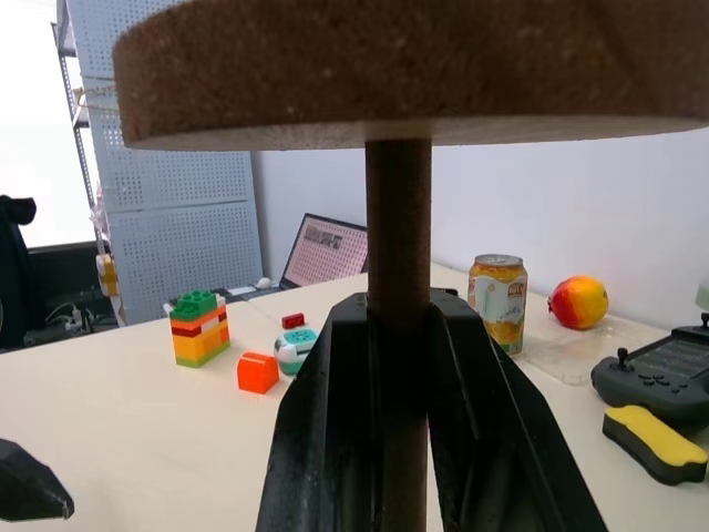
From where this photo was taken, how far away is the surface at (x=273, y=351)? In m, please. It's about 0.538 metres away.
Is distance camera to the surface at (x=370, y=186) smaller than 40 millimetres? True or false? false
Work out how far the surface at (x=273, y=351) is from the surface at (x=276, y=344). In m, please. approx 0.055 metres
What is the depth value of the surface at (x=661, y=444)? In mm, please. That's 317 millimetres.
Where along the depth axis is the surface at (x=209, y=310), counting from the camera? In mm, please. Roughly 526 millimetres.
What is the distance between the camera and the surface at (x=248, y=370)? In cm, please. Somewhere near 45.0 centimetres.
